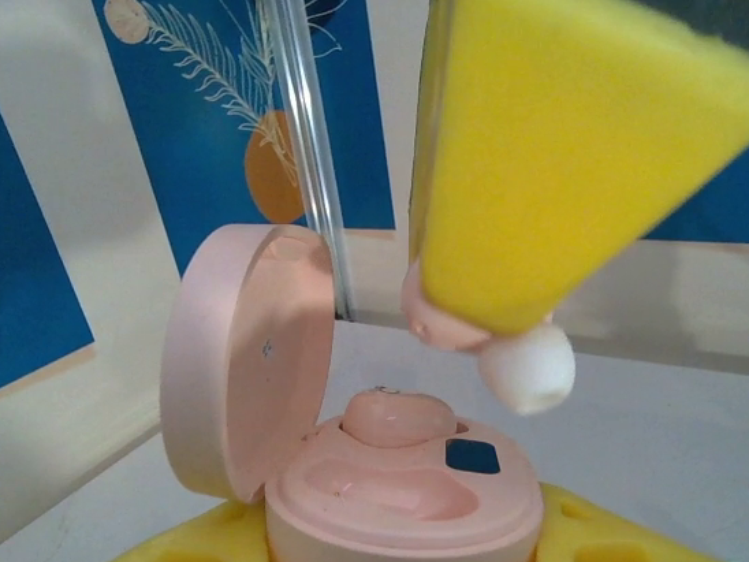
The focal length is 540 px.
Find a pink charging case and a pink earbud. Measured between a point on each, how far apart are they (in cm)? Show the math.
Pink charging case: at (405, 507), depth: about 7.0 cm
Pink earbud: at (384, 417), depth: about 8.4 cm
Difference across the image: about 1.0 cm
Depth difference = 8.4 - 7.0 = 1.4 cm
Distance = sqrt(difference across the image^2 + depth difference^2) = sqrt(1.0^2 + 1.4^2) = 1.7 cm
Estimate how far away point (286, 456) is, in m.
0.08
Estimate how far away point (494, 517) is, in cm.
6.5
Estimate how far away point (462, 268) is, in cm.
6.1
